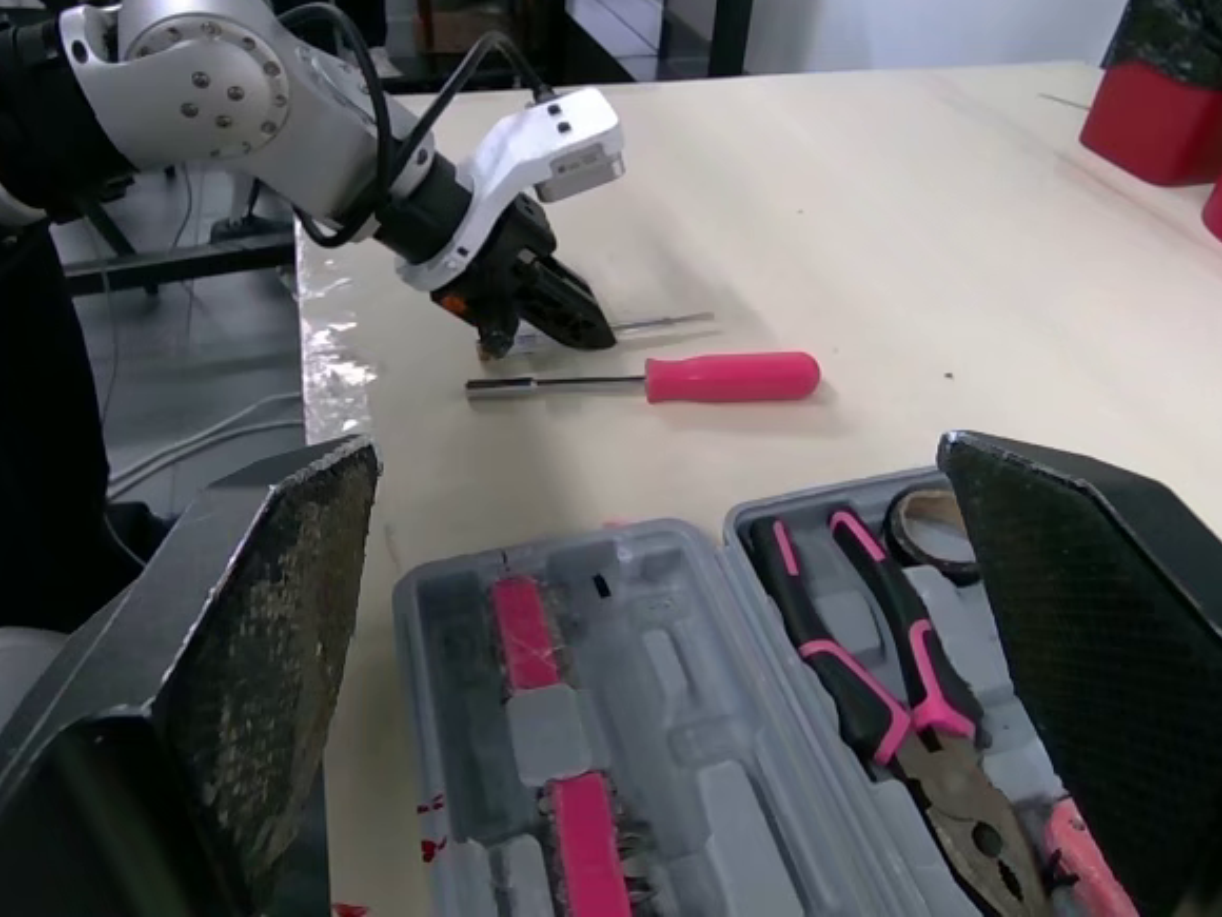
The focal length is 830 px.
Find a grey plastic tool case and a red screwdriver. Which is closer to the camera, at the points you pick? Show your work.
Grey plastic tool case: at (757, 812), depth ≈ 24.2 cm
Red screwdriver: at (765, 374), depth ≈ 38.8 cm
Compare the depths: 24.2 < 38.8
Closer to the camera: grey plastic tool case
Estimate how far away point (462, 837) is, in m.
0.238
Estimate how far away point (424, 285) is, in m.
0.380
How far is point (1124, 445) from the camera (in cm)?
38.9
